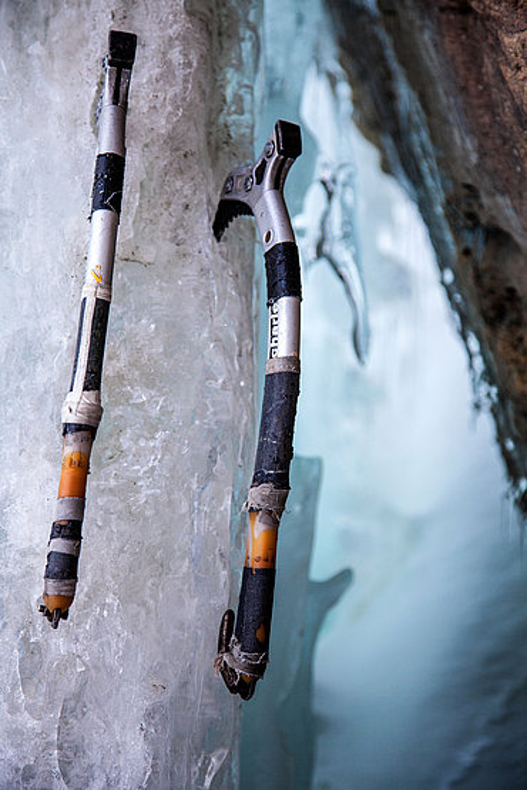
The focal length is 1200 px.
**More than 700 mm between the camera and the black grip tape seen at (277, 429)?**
yes

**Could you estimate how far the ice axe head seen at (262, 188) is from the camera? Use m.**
about 1.02 m

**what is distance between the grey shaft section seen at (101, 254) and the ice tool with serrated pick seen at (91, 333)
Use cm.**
about 7 cm

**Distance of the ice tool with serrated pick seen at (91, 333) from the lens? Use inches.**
about 38 in

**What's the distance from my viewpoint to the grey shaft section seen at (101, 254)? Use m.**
about 0.97 m

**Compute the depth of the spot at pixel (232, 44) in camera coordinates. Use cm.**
about 114 cm

